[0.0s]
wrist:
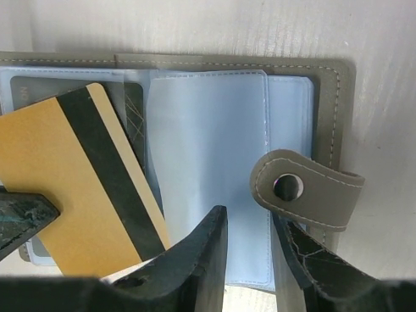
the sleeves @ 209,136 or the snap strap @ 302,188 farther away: The sleeves.
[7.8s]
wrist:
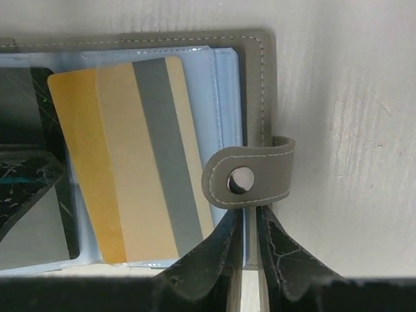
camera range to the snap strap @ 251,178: 121 mm.
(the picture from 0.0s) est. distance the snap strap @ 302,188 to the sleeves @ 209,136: 47 mm.
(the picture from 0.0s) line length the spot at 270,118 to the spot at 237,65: 27 mm.
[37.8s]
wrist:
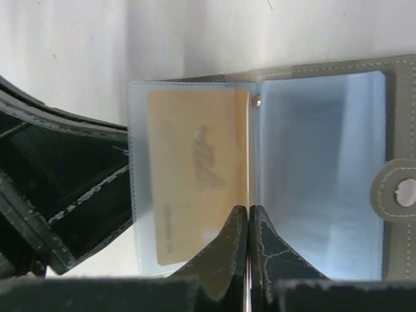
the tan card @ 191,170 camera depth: 169 mm.
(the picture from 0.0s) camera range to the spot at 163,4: 158 mm.
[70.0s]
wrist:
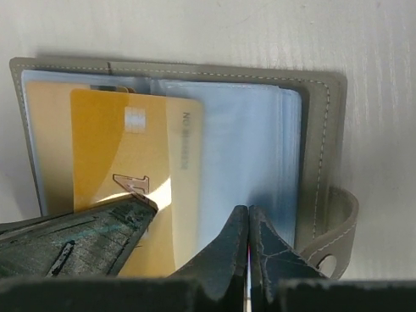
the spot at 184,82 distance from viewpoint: 149 mm.
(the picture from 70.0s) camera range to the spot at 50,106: 179 mm.
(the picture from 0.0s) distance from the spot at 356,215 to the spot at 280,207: 39 mm.
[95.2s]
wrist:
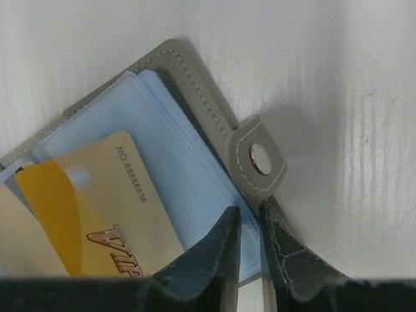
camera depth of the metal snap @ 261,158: 148 mm.
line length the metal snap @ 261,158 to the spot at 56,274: 113 mm.
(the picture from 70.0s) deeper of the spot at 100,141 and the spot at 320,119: The spot at 100,141.
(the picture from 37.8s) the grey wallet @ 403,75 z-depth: 152 mm.
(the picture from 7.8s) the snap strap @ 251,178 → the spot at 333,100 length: 50 mm.
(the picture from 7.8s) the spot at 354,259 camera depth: 159 mm.
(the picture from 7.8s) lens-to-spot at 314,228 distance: 158 mm.
